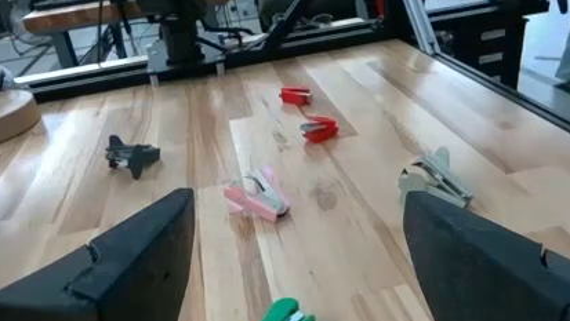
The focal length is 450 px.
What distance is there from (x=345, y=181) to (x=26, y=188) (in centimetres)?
33.9

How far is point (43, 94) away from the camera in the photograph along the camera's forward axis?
708mm

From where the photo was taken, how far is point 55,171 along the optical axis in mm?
499

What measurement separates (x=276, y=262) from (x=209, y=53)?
49.6 cm

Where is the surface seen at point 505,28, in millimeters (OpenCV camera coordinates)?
(394, -237, 803)

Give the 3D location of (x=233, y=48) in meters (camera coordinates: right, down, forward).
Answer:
(-0.087, -0.189, 0.747)

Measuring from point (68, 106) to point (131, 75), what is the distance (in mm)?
112

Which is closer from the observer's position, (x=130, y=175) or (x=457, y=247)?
(x=457, y=247)

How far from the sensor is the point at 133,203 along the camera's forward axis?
425mm

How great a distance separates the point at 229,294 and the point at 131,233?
246 mm

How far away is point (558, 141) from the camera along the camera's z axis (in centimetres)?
43.9

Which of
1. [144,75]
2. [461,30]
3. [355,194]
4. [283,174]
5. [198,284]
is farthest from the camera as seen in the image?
[461,30]

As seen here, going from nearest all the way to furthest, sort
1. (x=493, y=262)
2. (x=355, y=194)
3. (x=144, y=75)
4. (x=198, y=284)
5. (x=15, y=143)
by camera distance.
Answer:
(x=493, y=262)
(x=198, y=284)
(x=355, y=194)
(x=15, y=143)
(x=144, y=75)

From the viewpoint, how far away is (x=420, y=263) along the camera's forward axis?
0.335ft

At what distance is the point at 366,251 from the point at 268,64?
19.00 inches

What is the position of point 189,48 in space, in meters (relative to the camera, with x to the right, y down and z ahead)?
(-0.157, -0.183, 0.719)

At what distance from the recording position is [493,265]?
7.5cm

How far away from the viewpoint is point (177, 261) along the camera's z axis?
3.47 inches

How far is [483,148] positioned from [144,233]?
16.65 inches

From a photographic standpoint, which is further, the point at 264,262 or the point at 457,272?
the point at 264,262

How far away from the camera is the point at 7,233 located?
40.3 cm

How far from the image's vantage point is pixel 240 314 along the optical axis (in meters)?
0.296

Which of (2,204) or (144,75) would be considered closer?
(2,204)
